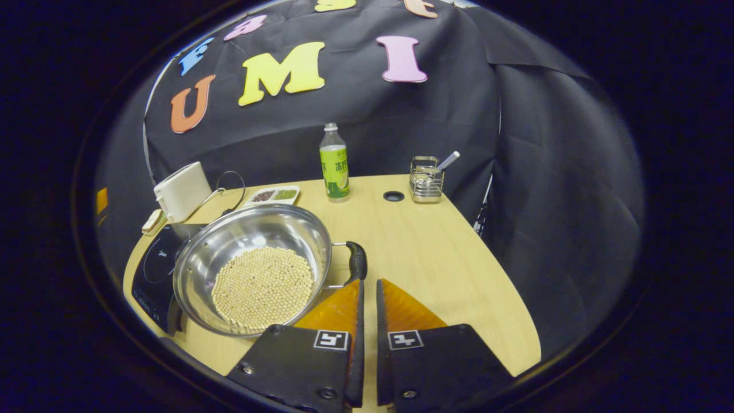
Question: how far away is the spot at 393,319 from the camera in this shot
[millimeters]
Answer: I'd estimate 87 millimeters.

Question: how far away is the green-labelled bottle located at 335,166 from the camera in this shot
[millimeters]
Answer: I'd estimate 415 millimeters.

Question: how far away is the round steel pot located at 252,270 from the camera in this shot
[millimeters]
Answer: I'd estimate 245 millimeters.

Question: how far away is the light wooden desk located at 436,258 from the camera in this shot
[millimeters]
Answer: I'd estimate 284 millimeters.

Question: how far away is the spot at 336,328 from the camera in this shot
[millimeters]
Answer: I'd estimate 78 millimeters.

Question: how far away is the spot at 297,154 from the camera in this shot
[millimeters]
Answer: I'd estimate 657 millimeters.

